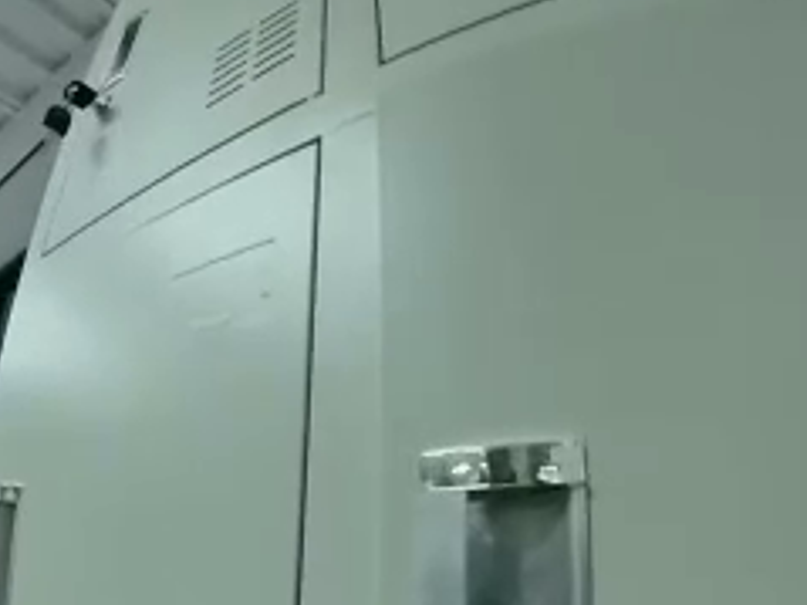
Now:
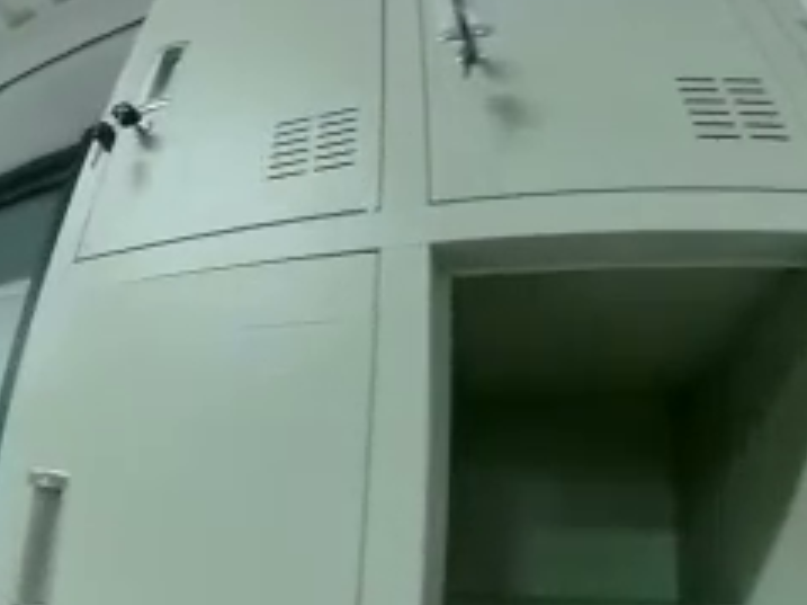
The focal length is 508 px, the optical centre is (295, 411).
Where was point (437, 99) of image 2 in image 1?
out of view
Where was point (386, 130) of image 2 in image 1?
[329, 7]
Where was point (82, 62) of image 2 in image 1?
hidden
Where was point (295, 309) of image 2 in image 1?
[228, 237]
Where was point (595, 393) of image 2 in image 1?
hidden
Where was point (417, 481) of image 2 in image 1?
[378, 440]
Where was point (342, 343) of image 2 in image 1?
[279, 263]
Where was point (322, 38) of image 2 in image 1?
out of view
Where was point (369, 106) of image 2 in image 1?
out of view
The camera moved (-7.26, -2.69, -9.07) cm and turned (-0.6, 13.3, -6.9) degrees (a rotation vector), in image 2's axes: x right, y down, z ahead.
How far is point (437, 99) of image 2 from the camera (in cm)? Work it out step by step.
Match in image 1: out of view, so can't triangulate
Depth ~ 31.9 cm
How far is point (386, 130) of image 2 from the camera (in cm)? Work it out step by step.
Match in image 1: (329, 7)
Lens distortion: too large to triangulate
Depth ~ 32.6 cm
